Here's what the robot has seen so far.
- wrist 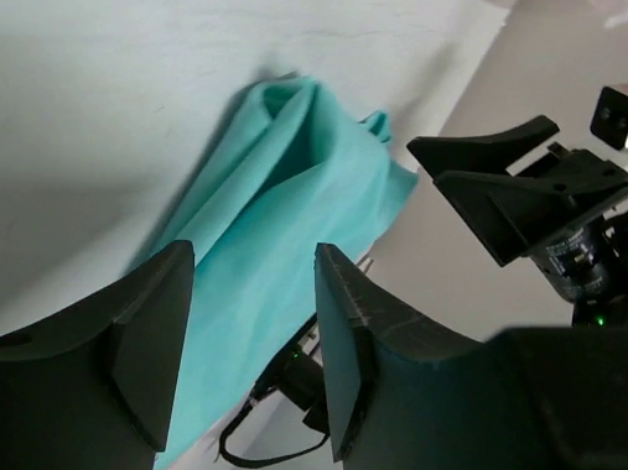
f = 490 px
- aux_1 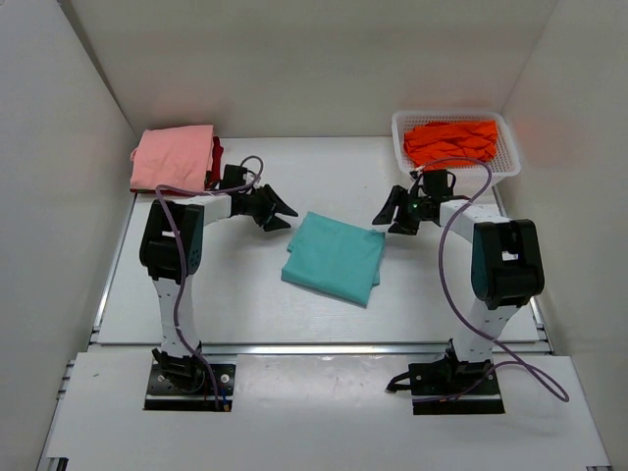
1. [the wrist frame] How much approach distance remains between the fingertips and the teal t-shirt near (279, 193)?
52 mm
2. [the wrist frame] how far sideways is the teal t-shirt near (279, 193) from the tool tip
Right 9 mm
